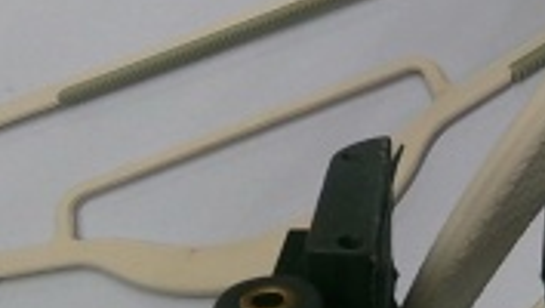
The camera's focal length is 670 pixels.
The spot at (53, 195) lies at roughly 28.2 cm from the camera.
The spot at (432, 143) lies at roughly 23.7 cm from the camera.
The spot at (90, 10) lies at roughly 34.3 cm from the camera.
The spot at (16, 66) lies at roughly 33.6 cm from the camera.
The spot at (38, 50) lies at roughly 33.7 cm from the camera.
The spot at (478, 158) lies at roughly 22.8 cm from the camera.
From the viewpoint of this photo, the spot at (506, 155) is 7.7 cm away.
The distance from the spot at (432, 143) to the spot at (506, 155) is 16.3 cm.
